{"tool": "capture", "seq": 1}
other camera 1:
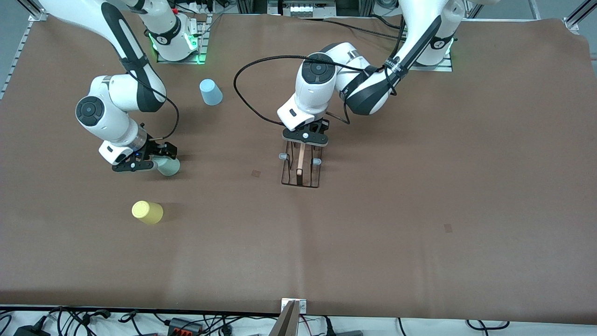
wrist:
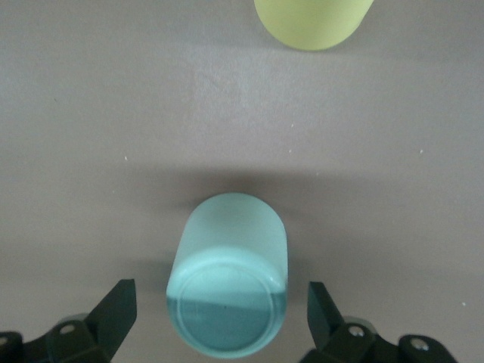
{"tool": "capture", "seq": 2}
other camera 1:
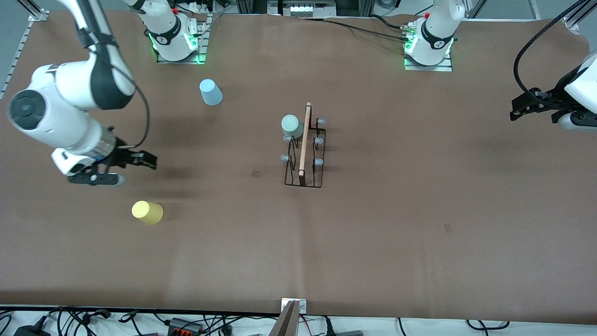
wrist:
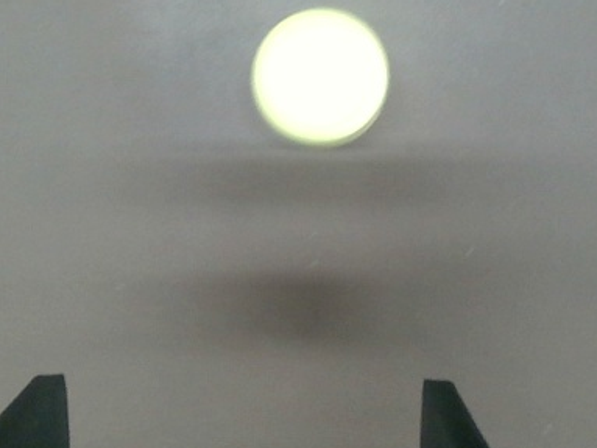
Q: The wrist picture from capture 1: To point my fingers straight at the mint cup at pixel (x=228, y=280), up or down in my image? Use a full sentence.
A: To be aimed dead at the mint cup at pixel (x=228, y=280), I should move in my camera view up.
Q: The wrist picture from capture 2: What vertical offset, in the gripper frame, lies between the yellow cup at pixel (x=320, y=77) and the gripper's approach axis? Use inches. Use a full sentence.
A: Looking through the wrist camera, the vertical separation between the gripper's forward line and the yellow cup at pixel (x=320, y=77) is 3.5 inches up.
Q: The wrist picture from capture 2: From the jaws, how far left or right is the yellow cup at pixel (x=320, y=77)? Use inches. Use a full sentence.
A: Lining my fingers up with the yellow cup at pixel (x=320, y=77) takes a sideways move of 0.9 inches to the right.
